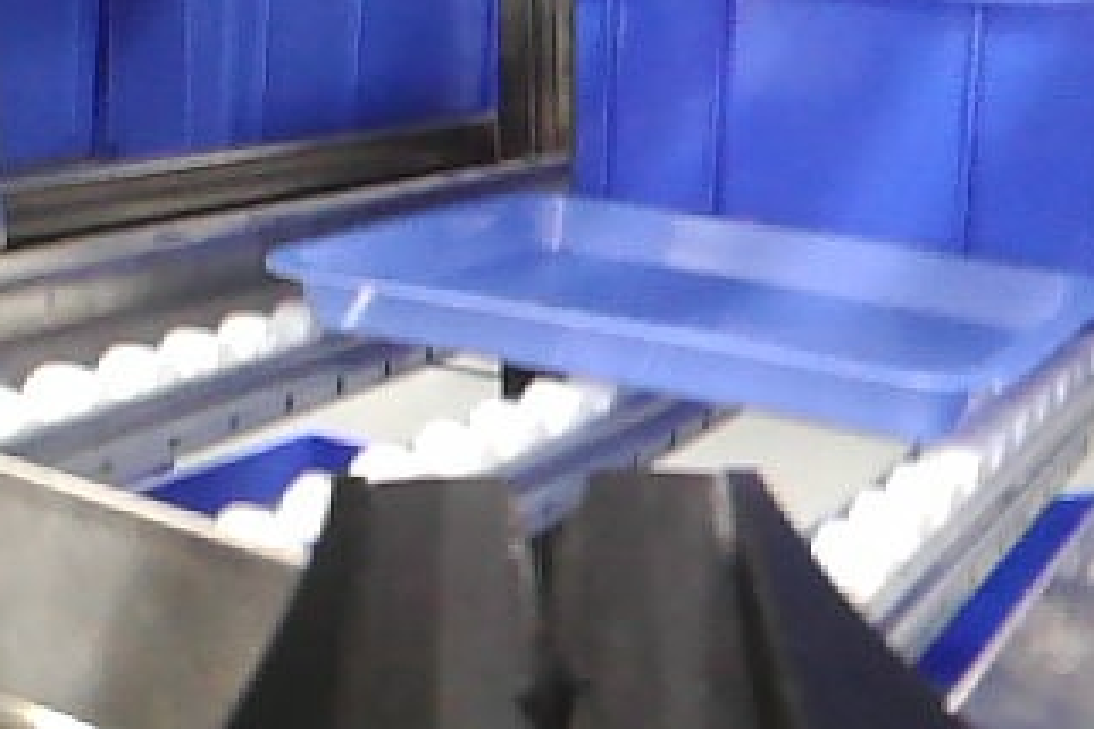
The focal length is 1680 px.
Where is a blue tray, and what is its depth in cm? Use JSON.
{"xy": [707, 294], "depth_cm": 80.6}
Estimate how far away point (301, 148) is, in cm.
108.5
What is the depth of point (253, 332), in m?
0.75
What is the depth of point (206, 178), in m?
1.01
